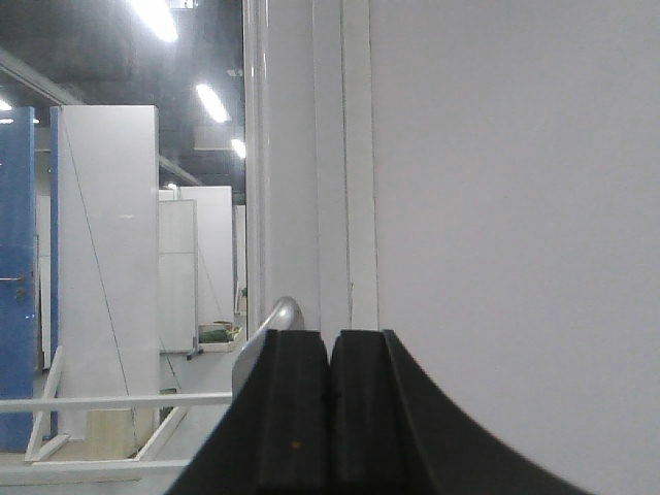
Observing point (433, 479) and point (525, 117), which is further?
point (525, 117)

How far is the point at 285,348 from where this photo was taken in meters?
0.10

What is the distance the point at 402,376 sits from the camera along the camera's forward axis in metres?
0.09

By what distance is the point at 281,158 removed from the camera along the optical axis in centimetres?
56.6

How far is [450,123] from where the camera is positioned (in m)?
0.58

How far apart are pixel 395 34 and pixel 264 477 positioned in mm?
568

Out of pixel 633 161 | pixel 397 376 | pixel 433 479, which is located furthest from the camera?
pixel 633 161

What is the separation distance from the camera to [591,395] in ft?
1.89

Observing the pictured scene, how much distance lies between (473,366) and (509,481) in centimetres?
54.5

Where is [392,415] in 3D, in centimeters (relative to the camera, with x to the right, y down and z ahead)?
(1.1, 3.1, 8.7)

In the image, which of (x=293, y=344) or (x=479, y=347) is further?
(x=479, y=347)

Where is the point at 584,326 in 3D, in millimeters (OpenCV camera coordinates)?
(284, 107, 574)

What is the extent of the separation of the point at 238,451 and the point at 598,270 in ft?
1.92

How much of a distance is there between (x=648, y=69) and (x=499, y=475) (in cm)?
63.0

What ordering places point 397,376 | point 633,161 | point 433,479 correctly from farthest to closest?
1. point 633,161
2. point 397,376
3. point 433,479

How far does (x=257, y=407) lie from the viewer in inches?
3.38

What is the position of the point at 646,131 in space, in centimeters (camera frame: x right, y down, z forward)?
(34.5, -10.7, 56.1)

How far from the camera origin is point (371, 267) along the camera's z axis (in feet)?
1.86

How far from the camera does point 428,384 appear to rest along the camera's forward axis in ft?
0.30

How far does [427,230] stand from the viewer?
1.918 feet

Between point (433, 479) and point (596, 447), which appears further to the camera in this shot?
point (596, 447)

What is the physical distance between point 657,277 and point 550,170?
15.9 cm

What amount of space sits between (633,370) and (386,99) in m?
0.40
